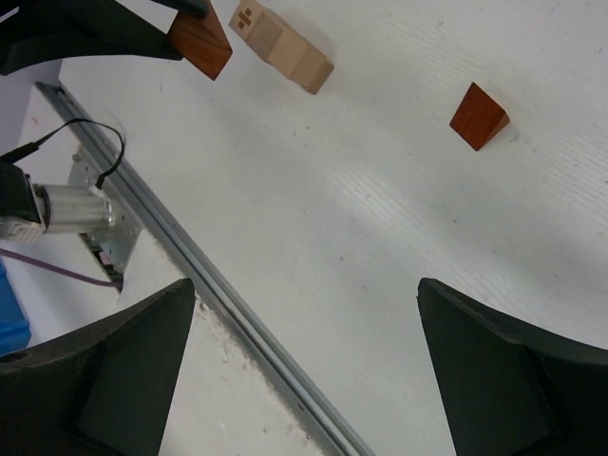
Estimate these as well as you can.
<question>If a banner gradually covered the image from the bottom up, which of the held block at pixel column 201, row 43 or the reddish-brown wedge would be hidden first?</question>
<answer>the reddish-brown wedge</answer>
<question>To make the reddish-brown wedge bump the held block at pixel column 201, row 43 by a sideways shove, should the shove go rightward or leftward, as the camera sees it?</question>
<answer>leftward</answer>
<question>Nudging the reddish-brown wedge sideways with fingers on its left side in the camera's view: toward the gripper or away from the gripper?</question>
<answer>away from the gripper</answer>
